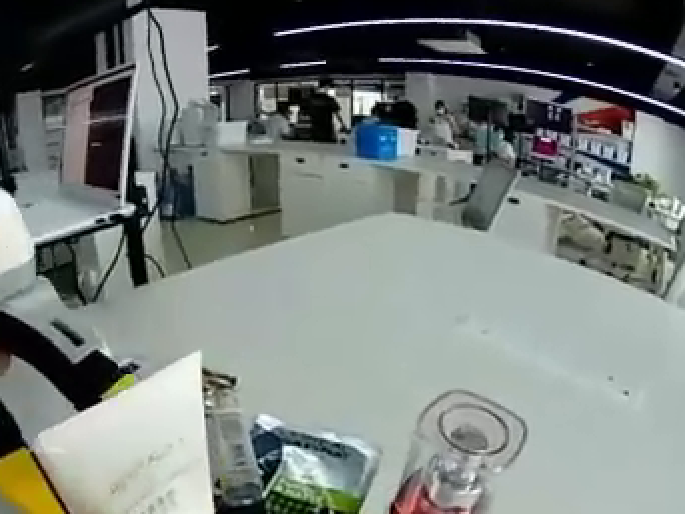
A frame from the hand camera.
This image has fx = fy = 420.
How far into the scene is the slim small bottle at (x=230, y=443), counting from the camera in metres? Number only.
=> 0.29
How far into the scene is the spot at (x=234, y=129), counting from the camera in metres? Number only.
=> 3.77
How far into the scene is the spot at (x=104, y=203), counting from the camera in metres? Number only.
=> 0.62
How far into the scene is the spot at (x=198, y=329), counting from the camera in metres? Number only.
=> 0.52
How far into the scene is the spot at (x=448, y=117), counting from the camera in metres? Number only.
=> 5.61
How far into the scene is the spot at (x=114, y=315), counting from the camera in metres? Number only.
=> 0.53
